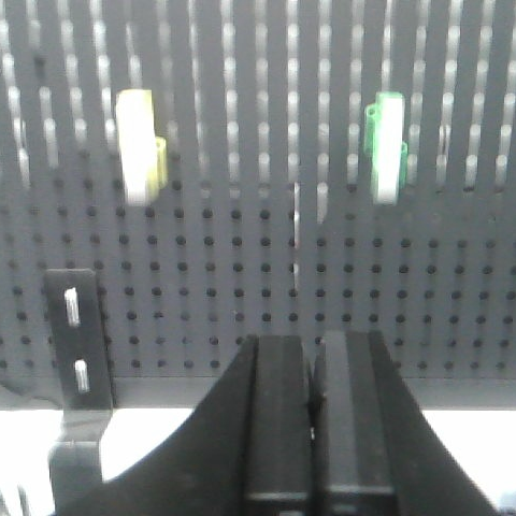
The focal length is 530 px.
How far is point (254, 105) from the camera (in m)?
0.278
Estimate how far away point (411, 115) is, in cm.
28.1
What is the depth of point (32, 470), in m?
0.313
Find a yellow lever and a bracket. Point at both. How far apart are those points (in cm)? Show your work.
Yellow lever: at (138, 152), depth ≈ 26.8 cm
Bracket: at (77, 343), depth ≈ 31.8 cm
Difference in the image plane ≈ 11.8 cm
Depth difference = 31.8 − 26.8 = 5.0 cm
Total distance = √(difference in the image plane² + depth difference²) = √(11.8² + 5.0²) = 12.8 cm
